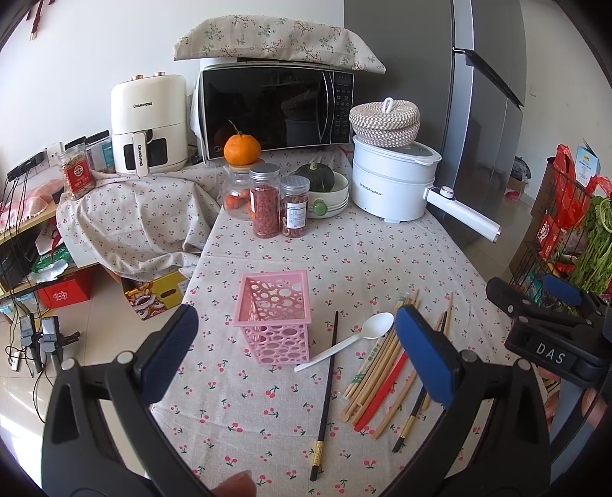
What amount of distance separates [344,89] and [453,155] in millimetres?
378

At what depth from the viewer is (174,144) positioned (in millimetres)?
551

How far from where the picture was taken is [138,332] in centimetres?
59.6

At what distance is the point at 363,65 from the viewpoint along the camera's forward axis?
0.529 m

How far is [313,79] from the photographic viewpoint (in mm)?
543

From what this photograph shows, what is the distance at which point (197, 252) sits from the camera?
26.52 inches

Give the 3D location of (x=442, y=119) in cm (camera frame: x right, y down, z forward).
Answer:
(43.3, -35.8, 52.8)

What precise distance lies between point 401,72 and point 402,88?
0.201 ft

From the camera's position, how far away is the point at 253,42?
407 millimetres

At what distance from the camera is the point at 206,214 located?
658 millimetres

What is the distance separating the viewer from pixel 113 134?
461mm

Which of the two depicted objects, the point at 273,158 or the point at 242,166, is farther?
the point at 273,158

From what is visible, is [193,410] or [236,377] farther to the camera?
[236,377]

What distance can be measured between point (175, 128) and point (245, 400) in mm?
640

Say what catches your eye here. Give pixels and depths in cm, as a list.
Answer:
- microwave (275, 111): 56.6 cm
- smooth white spoon (348, 340): 29.1 cm

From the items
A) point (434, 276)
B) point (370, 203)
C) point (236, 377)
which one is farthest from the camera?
point (370, 203)

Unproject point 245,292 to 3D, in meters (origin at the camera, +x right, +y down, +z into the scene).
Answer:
(-0.056, 0.058, 0.254)

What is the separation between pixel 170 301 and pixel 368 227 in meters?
0.637
